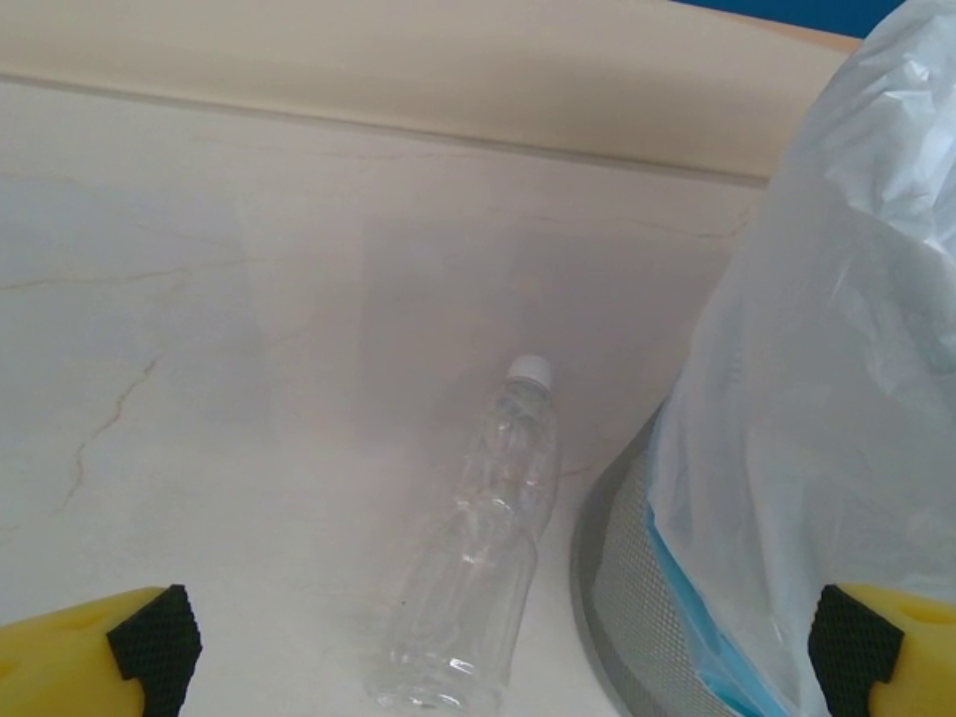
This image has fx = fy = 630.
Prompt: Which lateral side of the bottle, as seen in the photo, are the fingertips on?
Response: Right

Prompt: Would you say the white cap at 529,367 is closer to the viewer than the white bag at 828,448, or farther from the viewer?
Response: Farther

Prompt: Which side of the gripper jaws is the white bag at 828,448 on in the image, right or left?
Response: Right

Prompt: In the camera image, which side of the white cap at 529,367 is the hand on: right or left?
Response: Left

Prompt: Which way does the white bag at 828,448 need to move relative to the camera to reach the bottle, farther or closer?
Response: Farther

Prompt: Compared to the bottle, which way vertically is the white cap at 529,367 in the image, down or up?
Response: Up

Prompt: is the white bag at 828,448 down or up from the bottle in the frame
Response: Up

